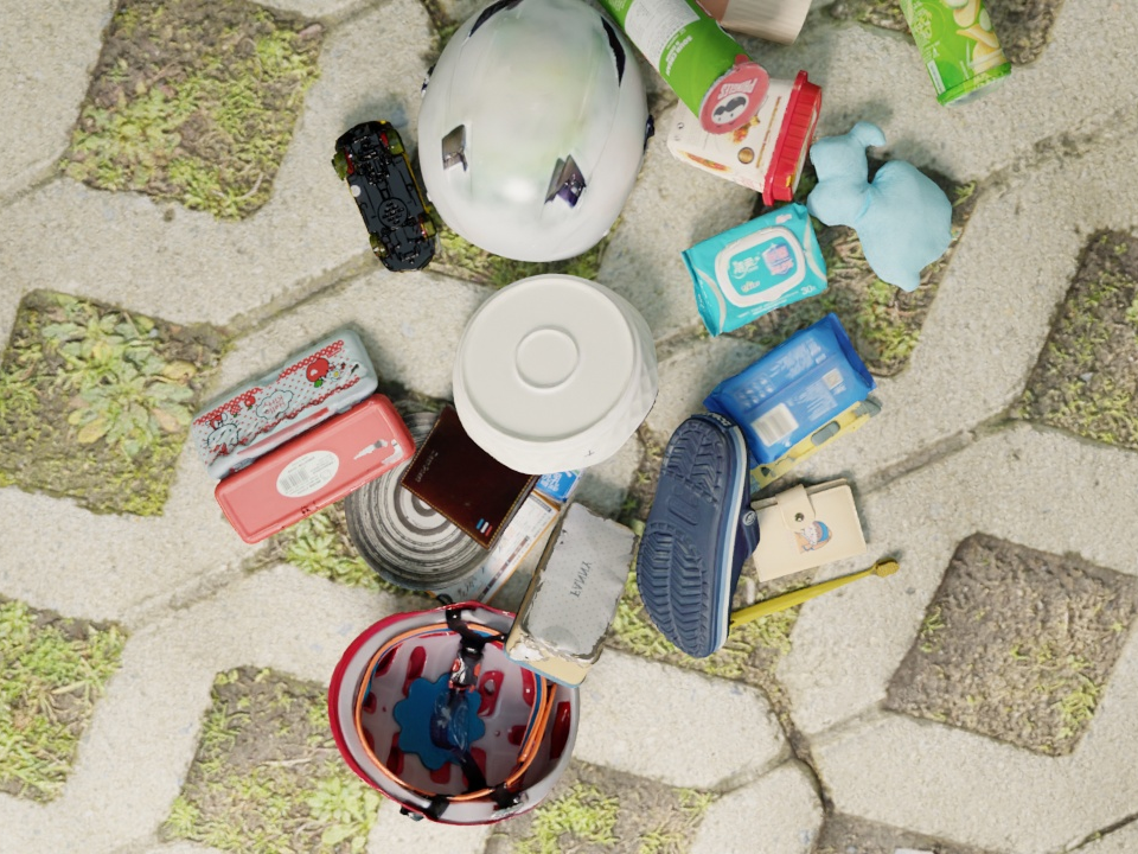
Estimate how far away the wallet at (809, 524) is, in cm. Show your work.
Endpoints: (752, 556), (861, 525)
True size ≈ 11.6 cm
Size in the image = √((861 - 752)² + (556 - 525)²) = 113 px
Focal length ≈ 1090 px
Distance = focal length × true size / size in the image = 1090 × 11.6 / 113 = 111.9 cm
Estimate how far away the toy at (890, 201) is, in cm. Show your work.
Endpoints: (815, 142), (940, 258)
True size ≈ 16.6 cm
Size in the image = √((940 - 815)² + (258 - 142)²) = 171 px
Distance = focal length × true size / size in the image = 1090 × 16.6 / 171 = 105.8 cm
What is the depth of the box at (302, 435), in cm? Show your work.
Endpoints: (214, 495), (389, 398)
True size ≈ 19.9 cm
Size in the image = √((389 - 214)² + (495 - 398)²) = 200 px
Distance = focal length × true size / size in the image = 1090 × 19.9 / 200 = 108.5 cm
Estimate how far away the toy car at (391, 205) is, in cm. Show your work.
Endpoints: (355, 125), (422, 268)
True size ≈ 15.6 cm
Size in the image = √((422 - 355)² + (268 - 125)²) = 158 px
Distance = focal length × true size / size in the image = 1090 × 15.6 / 158 = 107.6 cm
